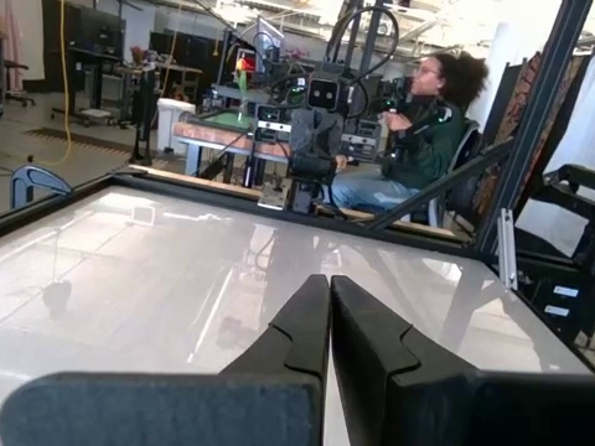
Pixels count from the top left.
Question: distance camera the surface at (51, 328)
Answer: 14.0 inches

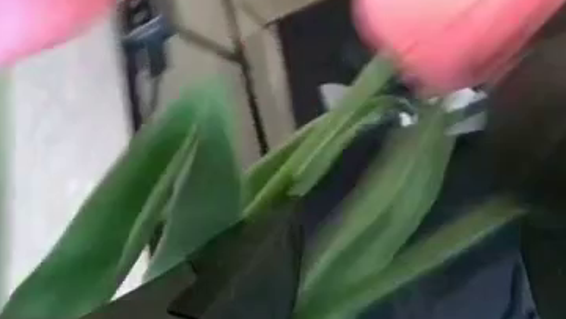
Question: distance camera the surface at (224, 29)
Answer: 94.5 inches

